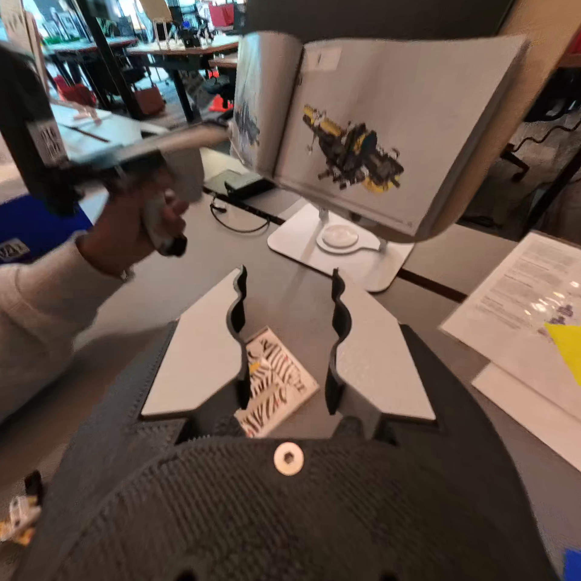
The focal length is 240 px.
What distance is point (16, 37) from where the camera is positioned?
83.1 centimetres

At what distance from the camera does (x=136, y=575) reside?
3.7cm

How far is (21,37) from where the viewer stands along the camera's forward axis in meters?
0.804

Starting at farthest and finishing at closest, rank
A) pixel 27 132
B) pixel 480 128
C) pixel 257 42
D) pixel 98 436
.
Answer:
pixel 257 42
pixel 27 132
pixel 480 128
pixel 98 436

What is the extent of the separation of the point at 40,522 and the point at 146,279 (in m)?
0.423

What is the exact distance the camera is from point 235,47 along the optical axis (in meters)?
2.005

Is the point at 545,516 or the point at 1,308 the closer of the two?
the point at 545,516

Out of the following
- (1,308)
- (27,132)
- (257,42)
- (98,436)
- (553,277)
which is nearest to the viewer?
(98,436)

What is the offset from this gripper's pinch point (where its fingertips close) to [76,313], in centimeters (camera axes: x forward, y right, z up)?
(11.1, -23.1, -3.9)

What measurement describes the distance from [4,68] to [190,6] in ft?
17.710

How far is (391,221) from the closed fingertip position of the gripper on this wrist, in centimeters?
12.4

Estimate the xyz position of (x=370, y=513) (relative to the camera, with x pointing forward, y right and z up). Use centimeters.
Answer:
(4.3, 1.4, -3.9)

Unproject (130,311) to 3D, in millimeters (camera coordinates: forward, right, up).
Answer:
(370, -243, -32)

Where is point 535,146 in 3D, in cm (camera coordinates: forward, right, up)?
(209.1, 210.1, 123.2)

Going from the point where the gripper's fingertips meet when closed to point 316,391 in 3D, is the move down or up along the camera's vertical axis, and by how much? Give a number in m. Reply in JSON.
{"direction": "down", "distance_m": 0.128}

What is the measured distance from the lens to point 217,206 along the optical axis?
53.4 centimetres

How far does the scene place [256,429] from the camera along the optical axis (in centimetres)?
25.5

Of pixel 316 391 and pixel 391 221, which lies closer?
pixel 391 221

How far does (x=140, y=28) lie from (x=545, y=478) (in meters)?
6.032

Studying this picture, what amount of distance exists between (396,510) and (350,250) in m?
0.387

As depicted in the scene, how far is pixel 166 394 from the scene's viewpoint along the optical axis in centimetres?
6.6

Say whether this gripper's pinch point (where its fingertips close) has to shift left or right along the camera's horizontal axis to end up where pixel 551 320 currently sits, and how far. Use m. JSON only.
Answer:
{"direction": "right", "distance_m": 0.328}

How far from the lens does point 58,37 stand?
357.4 centimetres

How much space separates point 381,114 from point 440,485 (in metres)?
0.251

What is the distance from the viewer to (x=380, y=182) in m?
0.219

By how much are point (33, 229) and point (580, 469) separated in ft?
2.666

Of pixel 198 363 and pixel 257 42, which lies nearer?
pixel 198 363
